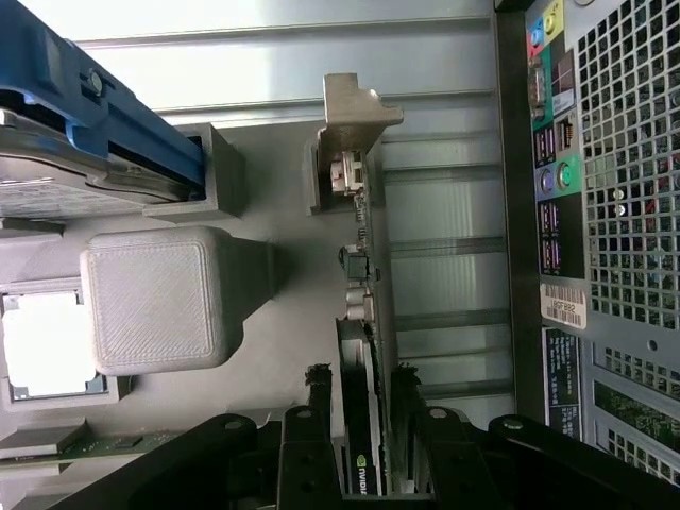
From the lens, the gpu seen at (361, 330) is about 144mm away.
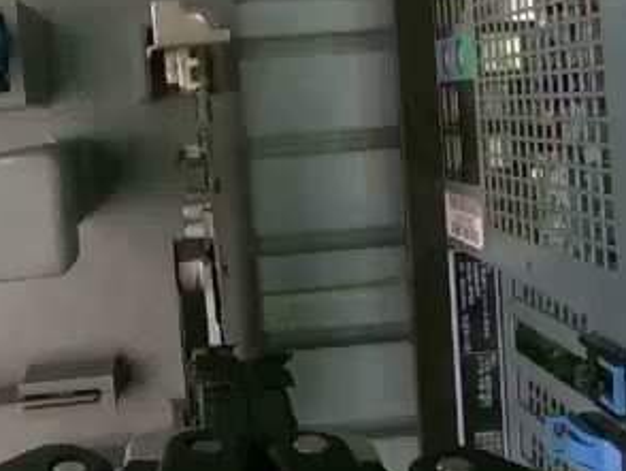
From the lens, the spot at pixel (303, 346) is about 347mm away.
